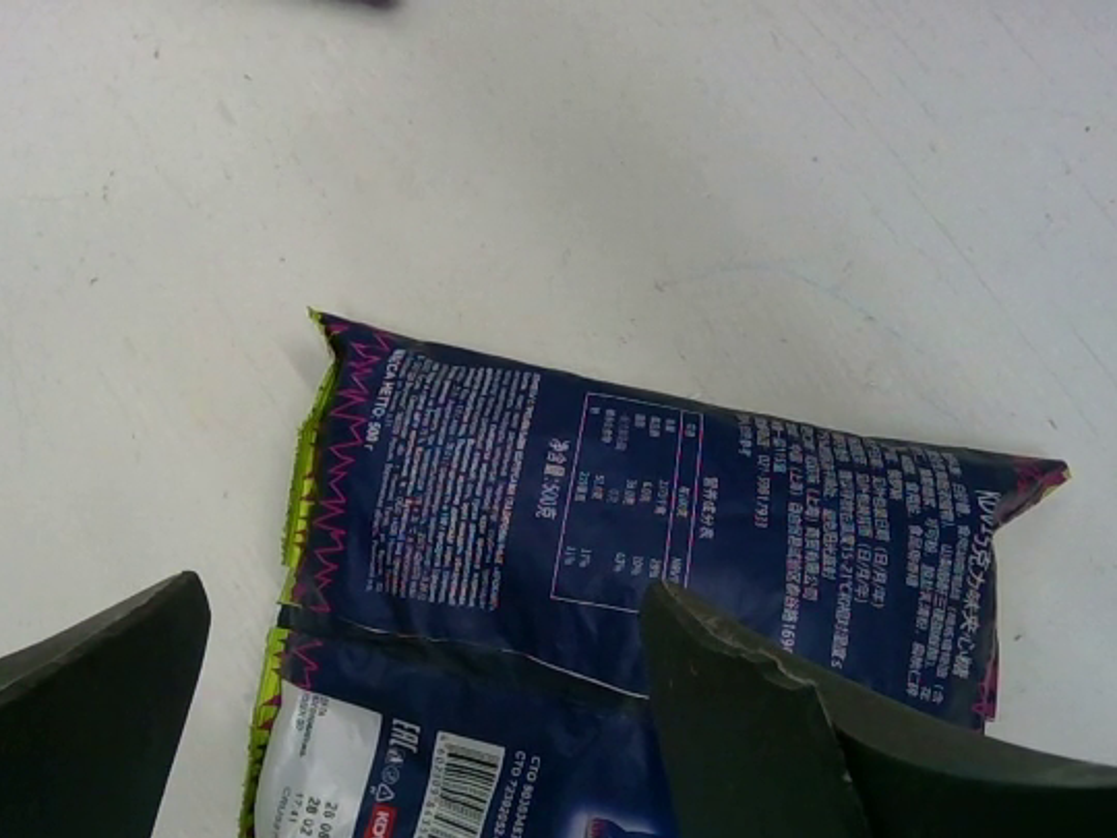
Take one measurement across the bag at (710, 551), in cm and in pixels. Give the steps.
Actual size ≈ 20.1 cm
Edges: (299, 469), (995, 608)
Apparent size = √((995 − 299)² + (608 − 469)²) = 710 px
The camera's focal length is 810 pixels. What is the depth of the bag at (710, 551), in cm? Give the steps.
Depth = focal length × actual size / apparent size = 810 × 20.1 / 710 = 22.9 cm
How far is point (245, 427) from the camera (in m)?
0.285
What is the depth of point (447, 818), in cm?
21.7
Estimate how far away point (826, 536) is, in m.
0.213
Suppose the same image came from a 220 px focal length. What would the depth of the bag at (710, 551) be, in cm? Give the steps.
Depth = focal length × actual size / apparent size = 220 × 20.1 / 710 = 6.2 cm
